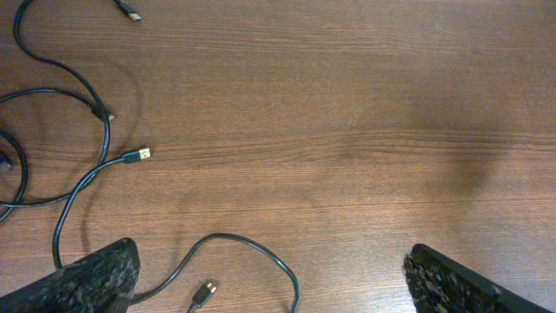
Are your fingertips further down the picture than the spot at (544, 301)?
no
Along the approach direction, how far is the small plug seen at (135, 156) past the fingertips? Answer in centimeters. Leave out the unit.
24.4
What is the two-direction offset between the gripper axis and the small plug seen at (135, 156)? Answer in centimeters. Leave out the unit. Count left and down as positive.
+17.8, +8.1
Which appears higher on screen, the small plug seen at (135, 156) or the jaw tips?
the small plug seen at (135, 156)
